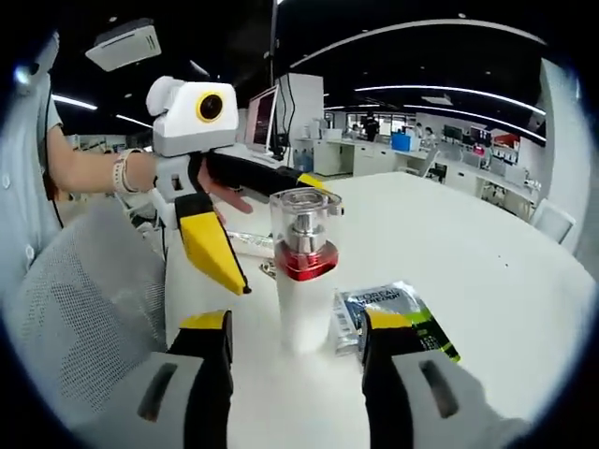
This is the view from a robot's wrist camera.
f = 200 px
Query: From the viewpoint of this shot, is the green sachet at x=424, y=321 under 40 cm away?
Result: Yes.
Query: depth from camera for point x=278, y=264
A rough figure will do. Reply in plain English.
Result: The distance from the camera to point x=278, y=264 is 0.13 m.
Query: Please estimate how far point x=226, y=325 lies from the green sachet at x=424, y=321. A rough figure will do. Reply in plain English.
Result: Going straight from point x=226, y=325 to the green sachet at x=424, y=321 covers 0.23 m.
